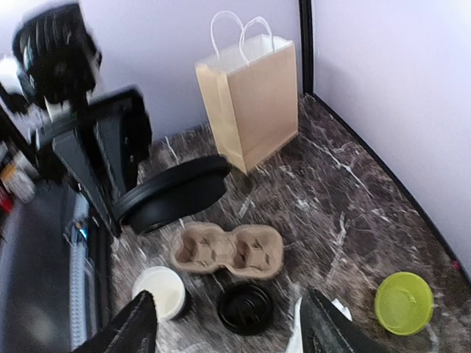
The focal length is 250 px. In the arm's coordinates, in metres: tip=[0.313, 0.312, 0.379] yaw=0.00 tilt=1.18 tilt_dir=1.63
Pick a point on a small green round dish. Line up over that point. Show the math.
Small green round dish: pixel (403, 303)
Where the gripper would land: (261, 347)
Offset right in the picture ~ 0.268 m
Offset up in the picture ~ 0.033 m
Picture right, in the arm's axes = (cos(yaw), sin(yaw)) = (cos(0.00), sin(0.00)) = (1.000, 0.000)
Picture up, in the arm's axes = (-sin(yaw), cos(yaw)) = (0.000, 1.000)
Move = offset right * picture right + offset up * picture up = 0.268 * (1.000, 0.000) + 0.033 * (0.000, 1.000) = (0.268, 0.033) m
New position = tip + move = (0.313, 0.312) + (0.268, 0.033) = (0.581, 0.345) m
Length of the move = sqrt(0.268**2 + 0.033**2) = 0.270 m
Already lined up (within 0.02 m)? 0.270 >= 0.02, so no
